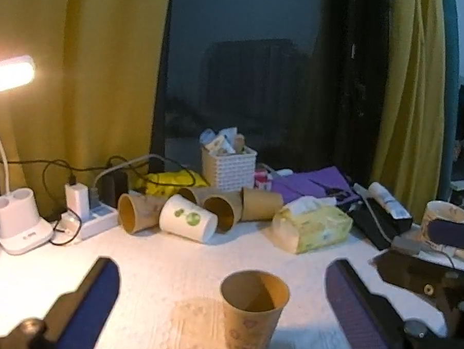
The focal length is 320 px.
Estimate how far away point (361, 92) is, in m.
1.081
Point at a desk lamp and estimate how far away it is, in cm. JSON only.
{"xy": [20, 228], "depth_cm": 47.3}
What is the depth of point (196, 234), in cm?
52.0
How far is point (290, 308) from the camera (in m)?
0.388
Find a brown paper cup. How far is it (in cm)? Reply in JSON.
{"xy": [254, 298], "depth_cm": 33.9}
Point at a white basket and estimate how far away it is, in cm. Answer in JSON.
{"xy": [226, 172], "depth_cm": 66.0}
